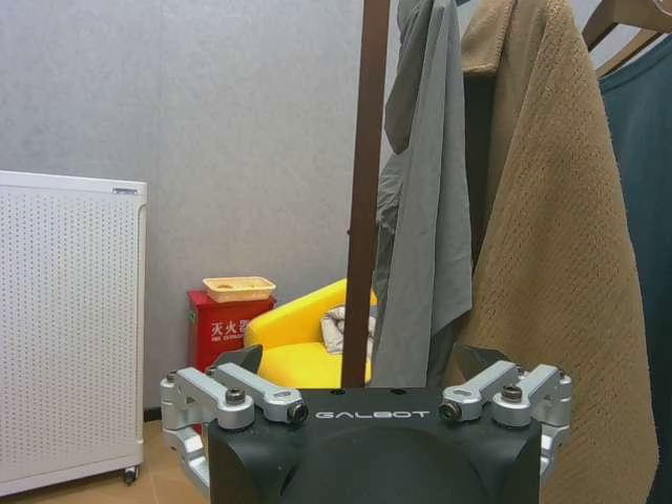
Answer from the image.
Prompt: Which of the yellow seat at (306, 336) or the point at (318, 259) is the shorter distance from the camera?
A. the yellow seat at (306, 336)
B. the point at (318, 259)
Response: A

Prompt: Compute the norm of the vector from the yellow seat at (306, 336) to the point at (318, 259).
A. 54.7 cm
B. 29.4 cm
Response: A

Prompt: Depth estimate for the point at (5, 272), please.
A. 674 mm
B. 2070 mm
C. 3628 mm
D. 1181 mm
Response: D

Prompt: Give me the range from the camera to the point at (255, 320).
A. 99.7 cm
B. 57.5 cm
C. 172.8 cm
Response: C

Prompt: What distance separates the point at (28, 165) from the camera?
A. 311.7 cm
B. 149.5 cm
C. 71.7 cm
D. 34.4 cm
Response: B

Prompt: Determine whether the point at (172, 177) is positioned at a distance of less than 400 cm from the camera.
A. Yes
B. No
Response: A

